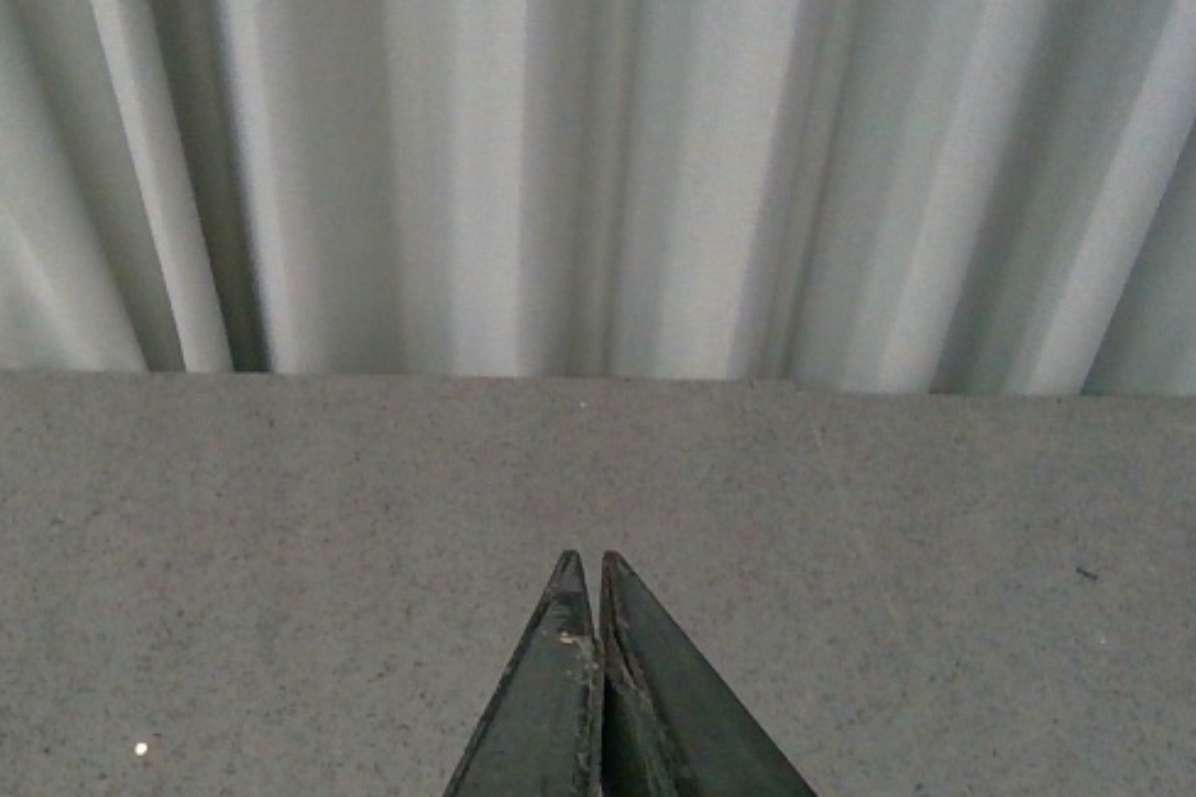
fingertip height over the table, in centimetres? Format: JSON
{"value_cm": 26.8}
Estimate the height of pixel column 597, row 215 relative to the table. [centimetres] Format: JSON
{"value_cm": 9.4}
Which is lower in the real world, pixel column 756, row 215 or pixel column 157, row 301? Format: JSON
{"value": "pixel column 157, row 301"}
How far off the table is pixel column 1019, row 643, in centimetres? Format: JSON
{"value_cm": 0.0}
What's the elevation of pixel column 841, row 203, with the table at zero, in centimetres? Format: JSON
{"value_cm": 10.5}
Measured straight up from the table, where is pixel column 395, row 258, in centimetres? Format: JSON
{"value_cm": 5.9}
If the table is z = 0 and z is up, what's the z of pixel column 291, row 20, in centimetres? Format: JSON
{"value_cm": 21.6}
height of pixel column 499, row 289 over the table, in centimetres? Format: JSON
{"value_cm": 5.7}
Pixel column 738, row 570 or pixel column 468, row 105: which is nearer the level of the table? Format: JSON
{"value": "pixel column 738, row 570"}
